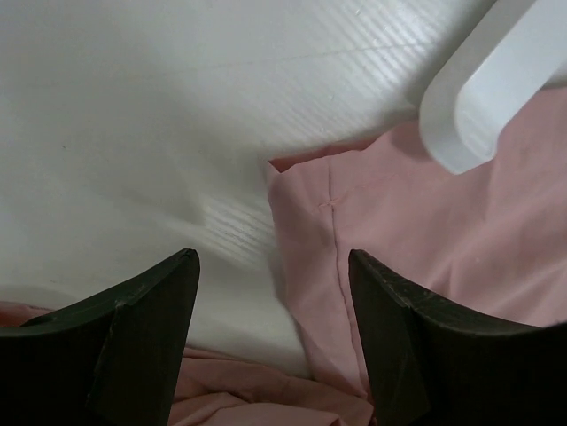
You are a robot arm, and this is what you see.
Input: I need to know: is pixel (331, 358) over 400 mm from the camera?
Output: No.
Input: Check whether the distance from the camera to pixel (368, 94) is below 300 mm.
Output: Yes.
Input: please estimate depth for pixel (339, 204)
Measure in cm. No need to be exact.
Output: Around 16 cm.
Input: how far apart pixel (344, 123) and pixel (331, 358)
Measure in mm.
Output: Around 142 mm.
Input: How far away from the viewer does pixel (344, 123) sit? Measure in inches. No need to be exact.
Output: Around 6 in.
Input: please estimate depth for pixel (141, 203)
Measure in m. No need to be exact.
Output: Around 0.16 m.
